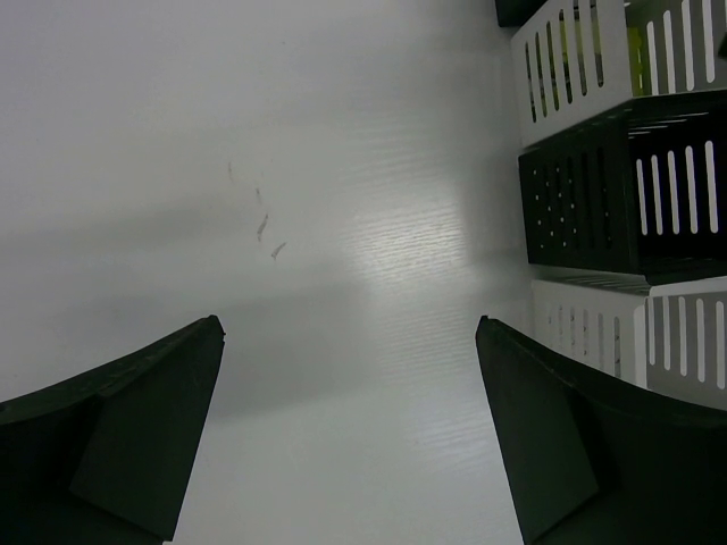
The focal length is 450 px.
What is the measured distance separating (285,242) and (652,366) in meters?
0.262

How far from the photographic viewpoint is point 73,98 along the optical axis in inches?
10.41

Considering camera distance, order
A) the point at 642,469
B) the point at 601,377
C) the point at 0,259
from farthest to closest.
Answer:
the point at 0,259 → the point at 601,377 → the point at 642,469

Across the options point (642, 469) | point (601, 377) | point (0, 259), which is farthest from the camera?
point (0, 259)

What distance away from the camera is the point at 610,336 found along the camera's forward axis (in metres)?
0.228

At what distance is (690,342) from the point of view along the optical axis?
0.271 metres

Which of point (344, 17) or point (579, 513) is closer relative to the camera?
point (579, 513)

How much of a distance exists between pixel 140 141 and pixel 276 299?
5.03 inches

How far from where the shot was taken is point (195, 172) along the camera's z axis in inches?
10.87

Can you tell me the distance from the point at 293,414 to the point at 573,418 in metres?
0.237

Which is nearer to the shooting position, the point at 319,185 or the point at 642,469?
the point at 642,469

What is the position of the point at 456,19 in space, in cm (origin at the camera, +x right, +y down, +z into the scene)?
(5.9, -16.8, 29.3)

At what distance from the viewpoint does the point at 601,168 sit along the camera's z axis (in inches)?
8.64

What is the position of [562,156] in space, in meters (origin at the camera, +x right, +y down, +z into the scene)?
(0.110, -0.066, 0.249)

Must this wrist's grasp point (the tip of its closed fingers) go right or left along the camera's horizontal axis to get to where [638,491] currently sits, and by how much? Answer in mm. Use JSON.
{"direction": "right", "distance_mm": 46}

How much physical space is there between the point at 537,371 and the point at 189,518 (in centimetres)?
27.9

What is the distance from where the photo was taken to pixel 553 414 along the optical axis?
9.0 cm

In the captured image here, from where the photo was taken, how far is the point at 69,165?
10.48 inches

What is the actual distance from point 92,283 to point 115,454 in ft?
0.726

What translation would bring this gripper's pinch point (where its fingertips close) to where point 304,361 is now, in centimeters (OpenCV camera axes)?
(-3.4, 3.9, 14.2)

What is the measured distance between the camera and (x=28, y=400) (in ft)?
0.267

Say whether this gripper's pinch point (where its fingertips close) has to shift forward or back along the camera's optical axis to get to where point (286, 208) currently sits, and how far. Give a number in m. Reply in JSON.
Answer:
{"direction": "forward", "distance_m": 0.135}

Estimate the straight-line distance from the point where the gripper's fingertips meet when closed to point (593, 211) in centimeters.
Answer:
15.4

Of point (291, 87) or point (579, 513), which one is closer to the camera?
point (579, 513)

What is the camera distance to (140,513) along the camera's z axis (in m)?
0.096

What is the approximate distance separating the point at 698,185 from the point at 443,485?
9.70 inches

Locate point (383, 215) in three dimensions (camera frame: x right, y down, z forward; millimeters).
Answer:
(10, -38, 293)
